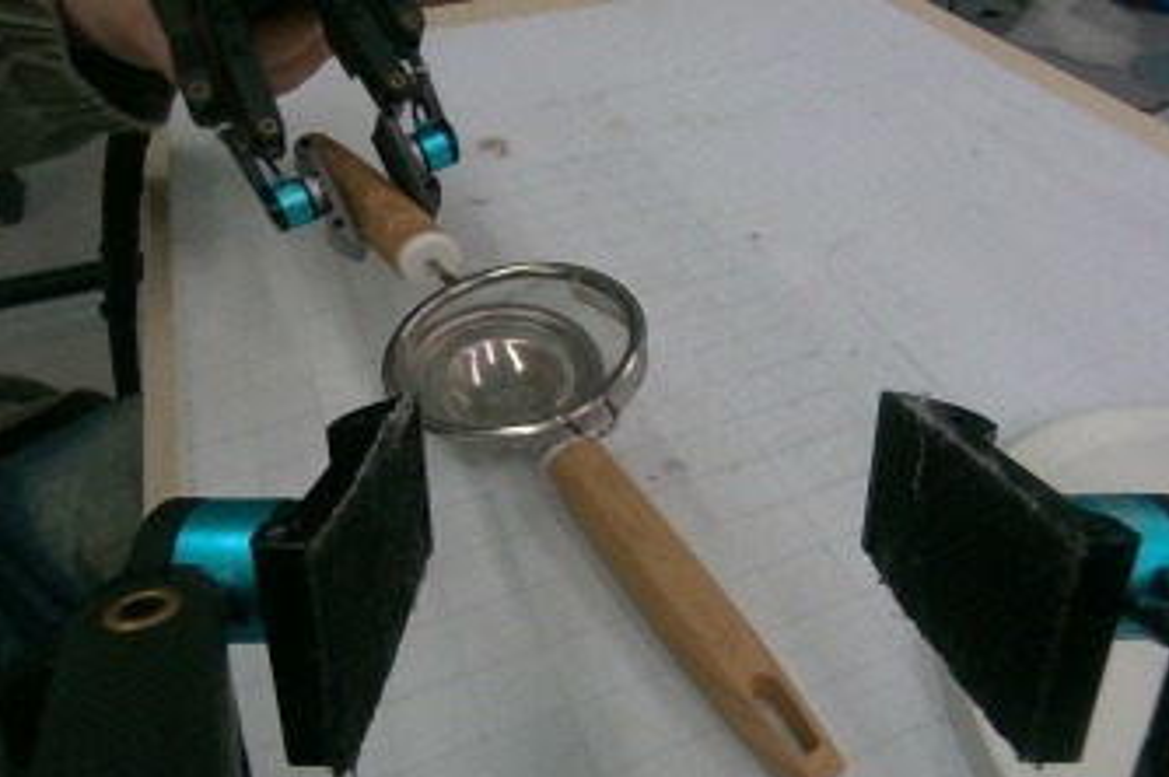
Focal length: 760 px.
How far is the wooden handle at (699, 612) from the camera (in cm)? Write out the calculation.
True span ≈ 2.0 cm
Edges: (666, 639), (723, 594)
Apparent span = sqrt((723 - 666)^2 + (639 - 594)^2) = 73 px
Distance = focal length * true span / apparent span = 760 * 2.0 / 73 = 20.8 cm
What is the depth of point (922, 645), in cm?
22.0
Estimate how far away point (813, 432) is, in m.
0.276
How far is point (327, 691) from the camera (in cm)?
7.0
